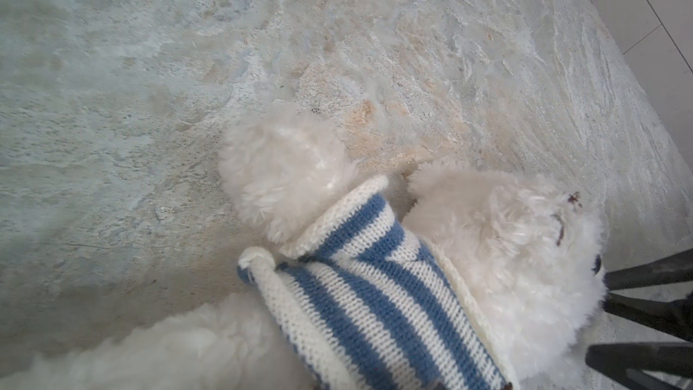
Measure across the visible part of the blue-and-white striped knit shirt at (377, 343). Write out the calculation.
True span ≈ 5.7 cm
Opposite edges: (319, 381), (455, 295)
Apparent span = √((455 − 319)² + (381 − 295)²) = 161 px
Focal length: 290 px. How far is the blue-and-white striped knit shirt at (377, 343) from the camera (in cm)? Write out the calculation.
Depth = focal length × true span ÷ apparent span = 290 × 5.7 ÷ 161 = 10.3 cm
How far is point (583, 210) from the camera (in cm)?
14.2
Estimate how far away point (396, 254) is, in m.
0.116
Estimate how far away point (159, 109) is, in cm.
17.4
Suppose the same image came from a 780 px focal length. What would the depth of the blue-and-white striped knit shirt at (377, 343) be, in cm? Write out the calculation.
Depth = focal length × true span ÷ apparent span = 780 × 5.7 ÷ 161 = 27.6 cm
